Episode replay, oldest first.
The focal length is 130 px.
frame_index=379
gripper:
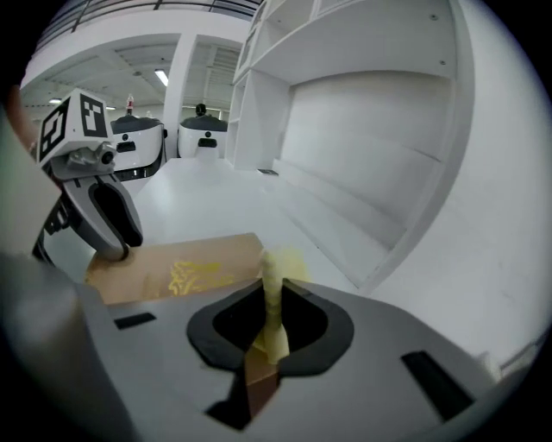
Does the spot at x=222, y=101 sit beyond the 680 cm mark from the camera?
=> Nope
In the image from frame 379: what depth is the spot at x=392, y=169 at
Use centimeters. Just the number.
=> 27.9
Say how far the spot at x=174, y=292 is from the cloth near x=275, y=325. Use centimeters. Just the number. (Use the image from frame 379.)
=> 9.5
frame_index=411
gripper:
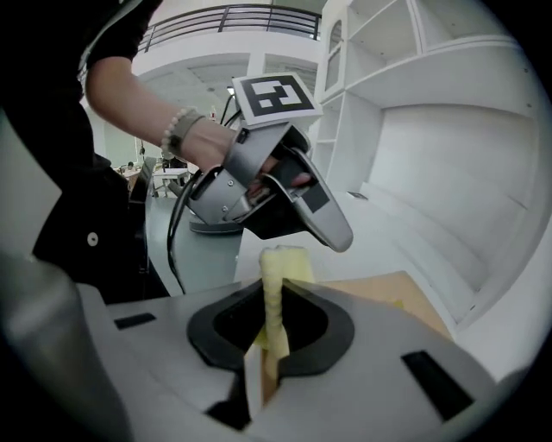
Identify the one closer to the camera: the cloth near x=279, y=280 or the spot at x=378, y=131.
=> cloth near x=279, y=280
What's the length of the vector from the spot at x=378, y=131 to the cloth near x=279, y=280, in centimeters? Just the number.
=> 84.6
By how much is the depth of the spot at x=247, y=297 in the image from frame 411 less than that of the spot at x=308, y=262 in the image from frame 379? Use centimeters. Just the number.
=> 16.3
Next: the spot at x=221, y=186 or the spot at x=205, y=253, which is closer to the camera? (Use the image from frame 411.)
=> spot at x=221, y=186
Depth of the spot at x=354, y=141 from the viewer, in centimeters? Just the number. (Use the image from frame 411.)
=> 53.5
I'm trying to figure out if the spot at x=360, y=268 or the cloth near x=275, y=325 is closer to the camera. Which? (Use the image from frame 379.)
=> cloth near x=275, y=325
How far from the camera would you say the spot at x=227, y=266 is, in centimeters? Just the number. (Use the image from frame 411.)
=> 104.1
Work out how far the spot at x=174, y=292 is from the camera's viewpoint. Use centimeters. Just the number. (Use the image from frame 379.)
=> 8.9
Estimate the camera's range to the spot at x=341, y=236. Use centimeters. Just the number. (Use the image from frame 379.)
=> 29.1
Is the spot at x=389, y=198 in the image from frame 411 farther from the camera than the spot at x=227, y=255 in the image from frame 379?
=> Yep
